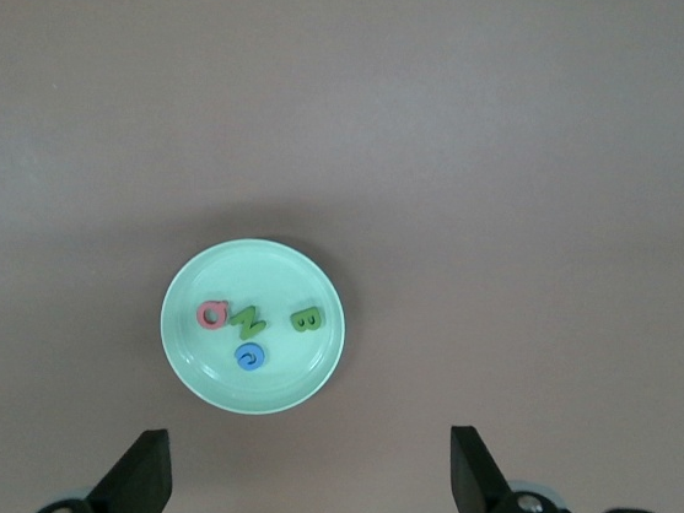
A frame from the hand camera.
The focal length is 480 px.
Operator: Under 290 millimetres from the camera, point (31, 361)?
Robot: no
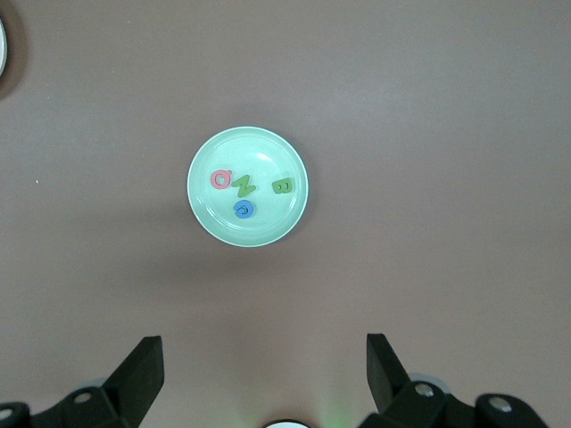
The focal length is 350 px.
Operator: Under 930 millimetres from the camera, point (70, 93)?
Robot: yes
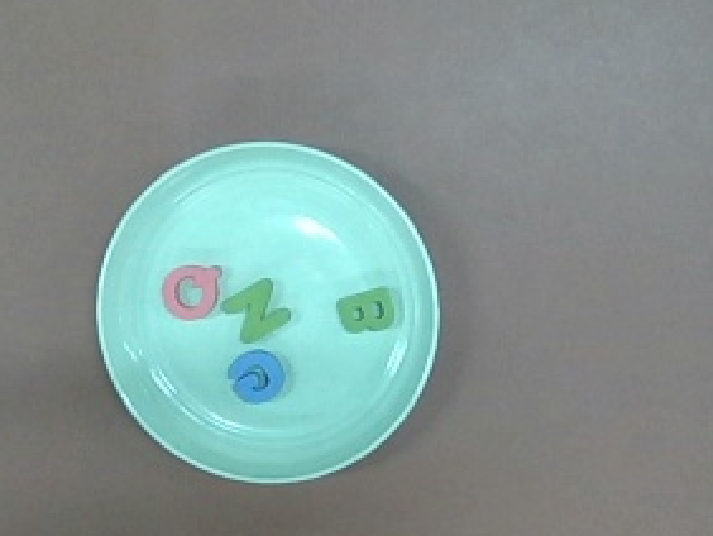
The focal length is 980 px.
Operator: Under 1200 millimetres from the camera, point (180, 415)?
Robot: yes
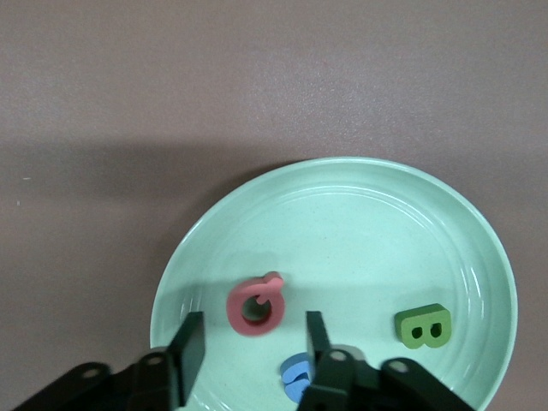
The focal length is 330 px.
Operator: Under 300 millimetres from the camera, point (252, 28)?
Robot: yes
